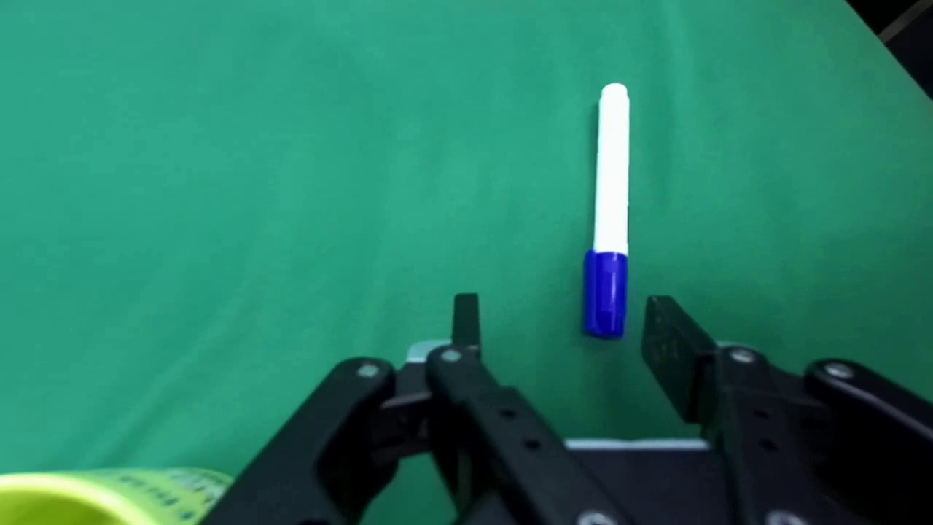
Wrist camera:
Does the yellow-green mug fall inside the right half of the frame?
Answer: no
Would the dark blue cap at [607, 263] sit on the left once the photo is rotated through 180 degrees?
Answer: yes
If the robot exchanged the positions of the yellow-green mug and the dark blue cap at [607, 263], would the yellow-green mug appear on the right or left of the dark blue cap at [607, 263]?
Answer: right
If the dark blue cap at [607, 263] were perfectly sharp in this shot, would any blur on the yellow-green mug come from it being behind the focus or in front of the focus?
Answer: in front of the focus
In a depth map coloured red for near and blue for far, would the dark blue cap at [607, 263] be redder than the yellow-green mug?
Answer: no
